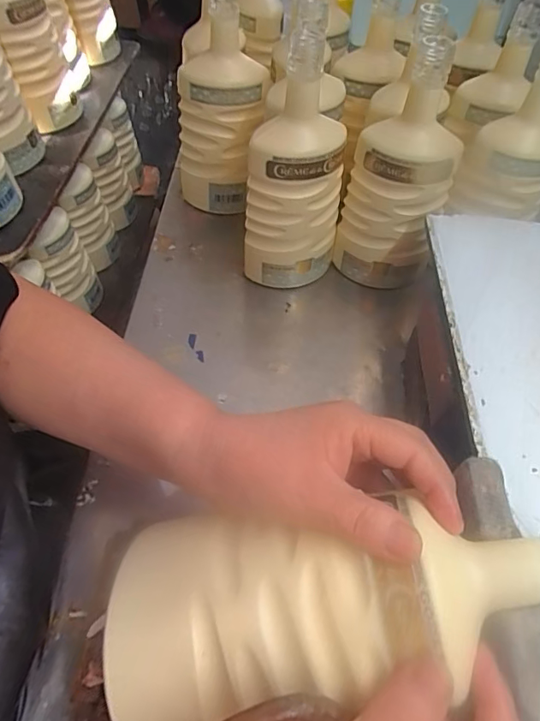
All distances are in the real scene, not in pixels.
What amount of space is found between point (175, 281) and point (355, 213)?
0.710 ft

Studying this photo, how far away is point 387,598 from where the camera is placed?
0.230m

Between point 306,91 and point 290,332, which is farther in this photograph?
point 290,332

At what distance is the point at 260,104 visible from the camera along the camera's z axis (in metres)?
0.519

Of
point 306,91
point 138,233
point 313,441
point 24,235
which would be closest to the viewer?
point 313,441

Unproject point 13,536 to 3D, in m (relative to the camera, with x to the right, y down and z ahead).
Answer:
(-0.143, 0.097, 0.285)

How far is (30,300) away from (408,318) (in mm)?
385

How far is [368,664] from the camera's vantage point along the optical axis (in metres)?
0.224

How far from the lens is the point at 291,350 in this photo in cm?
50.9

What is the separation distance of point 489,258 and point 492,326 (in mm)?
88

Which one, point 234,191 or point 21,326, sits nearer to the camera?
point 21,326

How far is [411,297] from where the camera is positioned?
56.3 centimetres

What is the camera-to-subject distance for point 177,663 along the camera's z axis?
0.803 ft

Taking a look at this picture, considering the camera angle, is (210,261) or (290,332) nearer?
(290,332)

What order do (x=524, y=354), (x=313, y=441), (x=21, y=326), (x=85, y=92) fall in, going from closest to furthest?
(x=313, y=441)
(x=21, y=326)
(x=524, y=354)
(x=85, y=92)

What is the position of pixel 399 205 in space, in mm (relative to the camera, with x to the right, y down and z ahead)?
(130, -157, 473)

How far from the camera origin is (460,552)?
0.811ft

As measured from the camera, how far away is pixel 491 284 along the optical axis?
410 mm

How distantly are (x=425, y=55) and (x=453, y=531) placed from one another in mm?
394

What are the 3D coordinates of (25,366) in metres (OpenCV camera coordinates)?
(-0.159, 0.003, 0.326)

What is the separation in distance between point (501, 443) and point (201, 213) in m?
0.463

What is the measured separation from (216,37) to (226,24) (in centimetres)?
1.7

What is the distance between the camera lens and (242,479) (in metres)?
0.256
